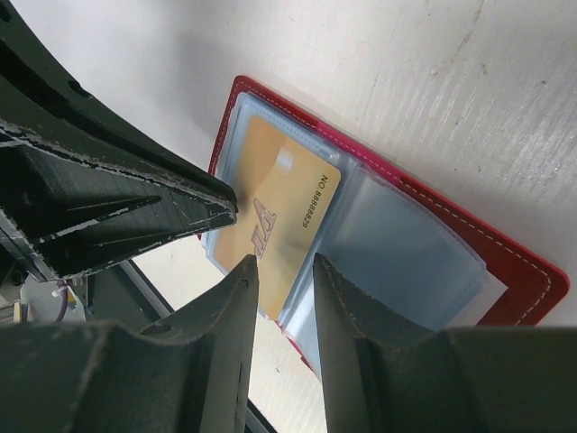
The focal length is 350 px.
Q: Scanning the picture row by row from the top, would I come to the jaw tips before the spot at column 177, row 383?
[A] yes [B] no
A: [A] yes
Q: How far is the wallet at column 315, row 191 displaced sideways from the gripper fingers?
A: Right by 1.2cm.
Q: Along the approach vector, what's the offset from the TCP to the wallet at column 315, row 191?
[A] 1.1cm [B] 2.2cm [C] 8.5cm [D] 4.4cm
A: [B] 2.2cm
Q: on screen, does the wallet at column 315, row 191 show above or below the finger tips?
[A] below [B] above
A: [B] above
